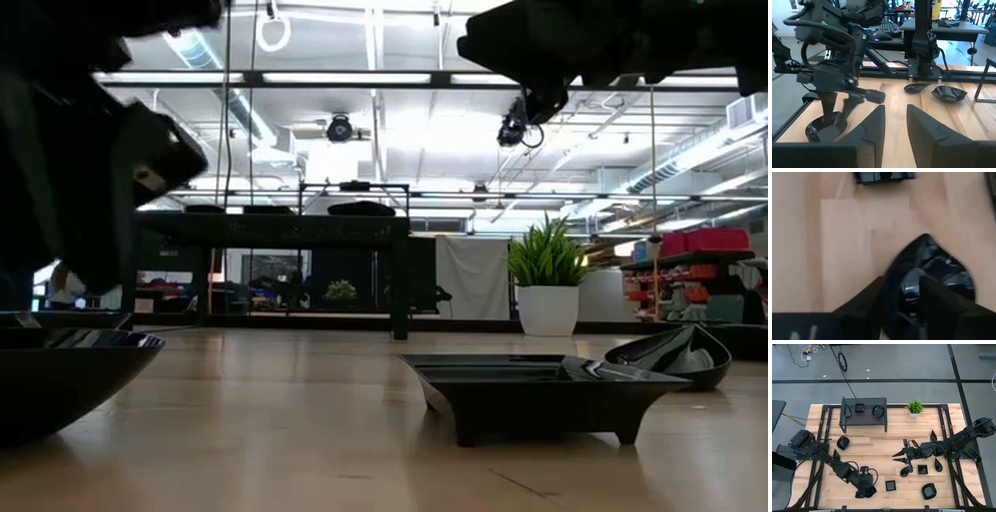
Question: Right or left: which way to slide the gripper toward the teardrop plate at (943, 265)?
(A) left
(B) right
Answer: B

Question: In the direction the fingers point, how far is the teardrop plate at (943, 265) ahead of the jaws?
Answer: 2.0cm

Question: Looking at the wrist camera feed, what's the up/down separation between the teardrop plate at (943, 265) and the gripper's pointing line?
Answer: Up by 0.6cm

